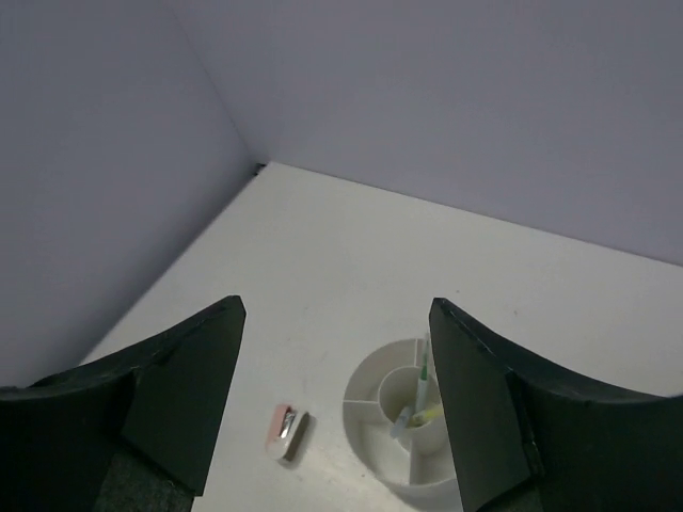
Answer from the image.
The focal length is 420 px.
sensor-to-spot at pixel x=157, y=303 distance: 721 mm
the spot at pixel x=592, y=177 observed depth: 509 mm
the spot at pixel x=378, y=121 camera range: 640 mm
the spot at pixel x=602, y=377 distance to camera: 474 mm
nearer of the spot at pixel x=168, y=304 and the spot at pixel x=567, y=129: The spot at pixel x=567, y=129
